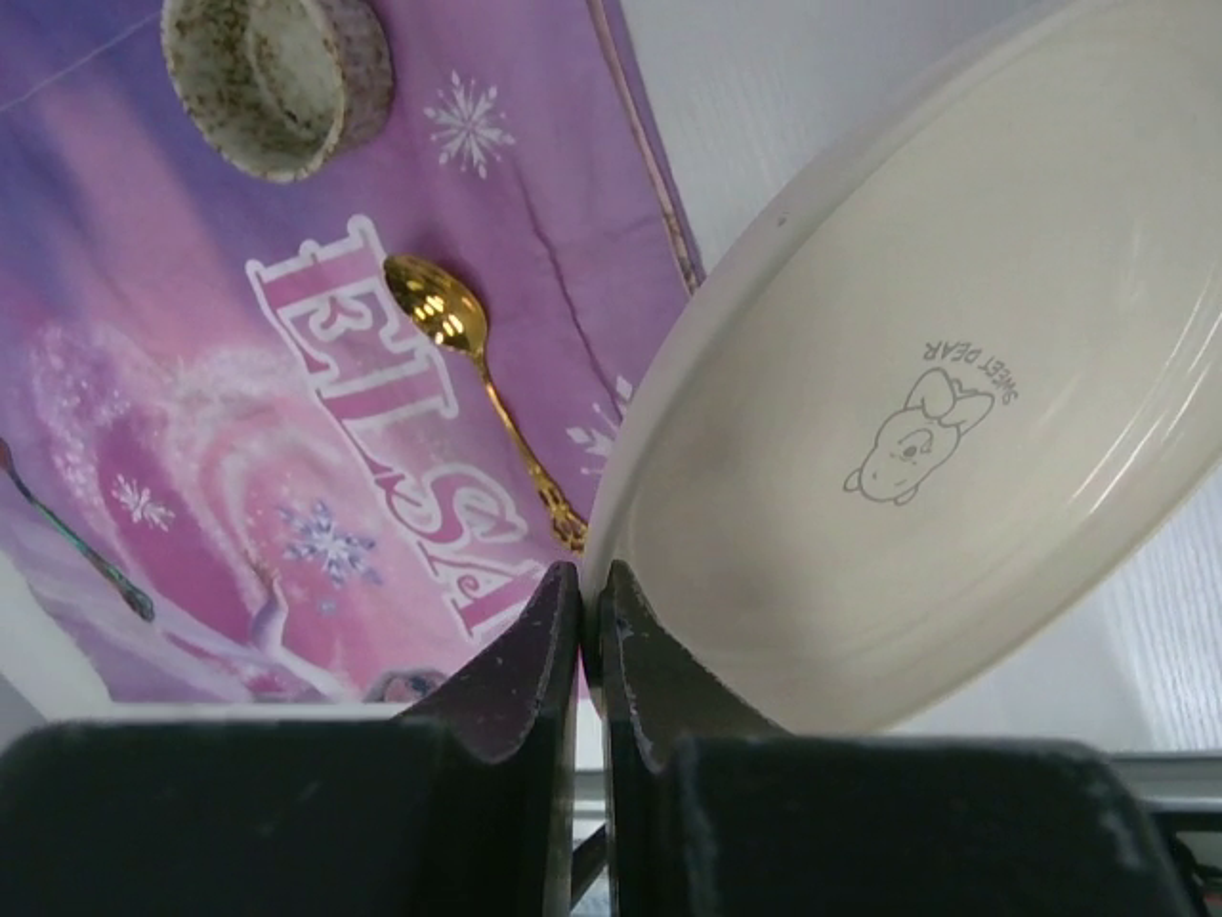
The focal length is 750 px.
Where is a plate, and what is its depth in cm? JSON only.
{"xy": [936, 396], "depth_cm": 17.1}
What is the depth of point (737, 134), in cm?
25.3
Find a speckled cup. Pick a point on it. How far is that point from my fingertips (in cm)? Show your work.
Where the fingertips would meet: at (592, 566), depth ≈ 14.9 cm
Speckled cup: at (281, 81), depth ≈ 28.8 cm
Ahead = object depth − fingertip depth = 28.8 − 14.9 = 13.9 cm
Right of the fingertips ≈ -12.4 cm
Down from the fingertips ≈ -16.9 cm
Distance = √(ahead² + right² + down²) = √(13.9² + (-12.4)² + (-16.9)²) = 25.2 cm
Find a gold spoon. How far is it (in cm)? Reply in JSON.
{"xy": [426, 291], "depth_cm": 30.0}
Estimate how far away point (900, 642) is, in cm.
21.8
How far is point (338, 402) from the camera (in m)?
0.366
